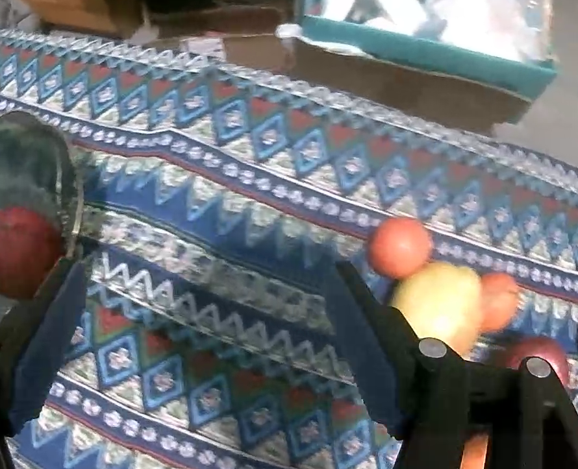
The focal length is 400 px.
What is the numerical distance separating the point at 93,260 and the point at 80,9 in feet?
2.488

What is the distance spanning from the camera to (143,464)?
0.753 feet

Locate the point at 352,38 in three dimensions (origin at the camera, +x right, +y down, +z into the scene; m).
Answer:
(0.081, -0.217, 0.416)

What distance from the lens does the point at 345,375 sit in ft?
0.909

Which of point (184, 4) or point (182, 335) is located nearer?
point (182, 335)

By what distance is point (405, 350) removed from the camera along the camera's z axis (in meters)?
0.081

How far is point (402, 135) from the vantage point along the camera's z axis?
31.7cm

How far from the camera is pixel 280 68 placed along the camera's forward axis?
2.215 feet

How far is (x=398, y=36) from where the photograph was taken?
15.73 inches

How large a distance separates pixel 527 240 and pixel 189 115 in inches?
12.32

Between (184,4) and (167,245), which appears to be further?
(184,4)

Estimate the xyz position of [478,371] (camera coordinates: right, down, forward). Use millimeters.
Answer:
(44, 32, 80)

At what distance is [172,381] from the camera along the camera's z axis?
0.251 m

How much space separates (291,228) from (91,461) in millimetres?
223

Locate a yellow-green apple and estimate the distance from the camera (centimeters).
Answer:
(439, 306), 24.0 centimeters

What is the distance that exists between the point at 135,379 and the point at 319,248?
6.36 inches

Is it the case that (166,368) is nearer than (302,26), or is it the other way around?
(166,368)

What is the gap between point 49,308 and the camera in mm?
79

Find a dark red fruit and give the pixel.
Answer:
(540, 344)
